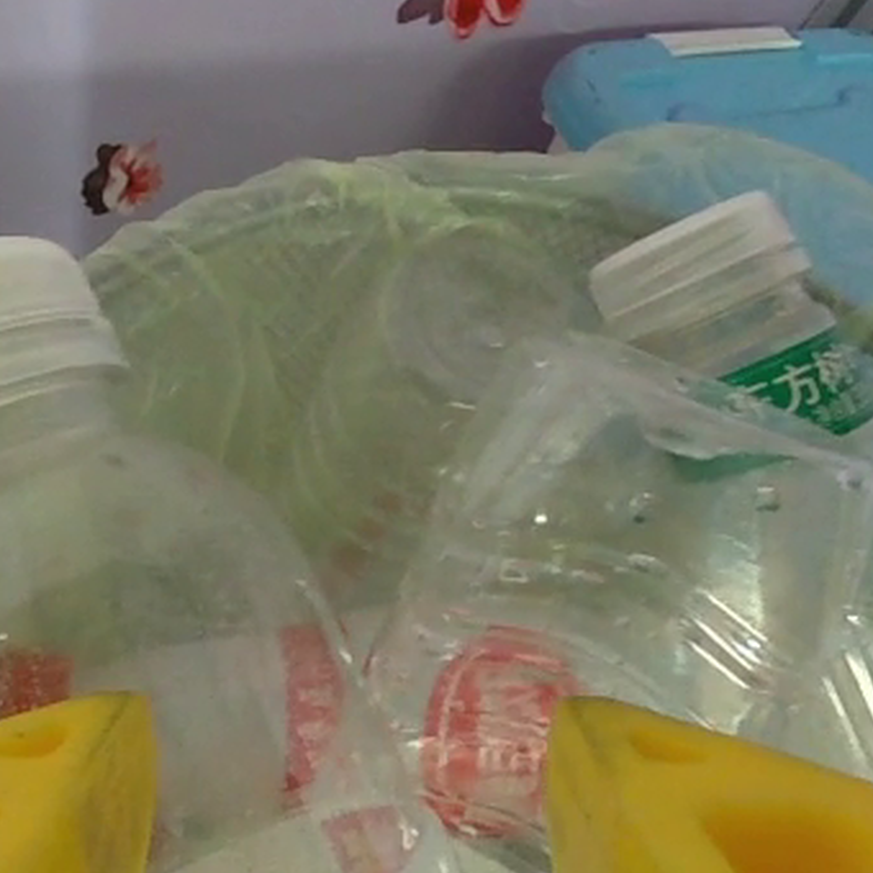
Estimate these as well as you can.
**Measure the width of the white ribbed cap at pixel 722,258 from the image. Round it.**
2 centimetres

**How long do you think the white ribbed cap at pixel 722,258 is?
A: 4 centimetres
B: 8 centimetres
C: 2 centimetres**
A: 4 centimetres

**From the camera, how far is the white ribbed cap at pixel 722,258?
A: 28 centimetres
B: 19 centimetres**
B: 19 centimetres

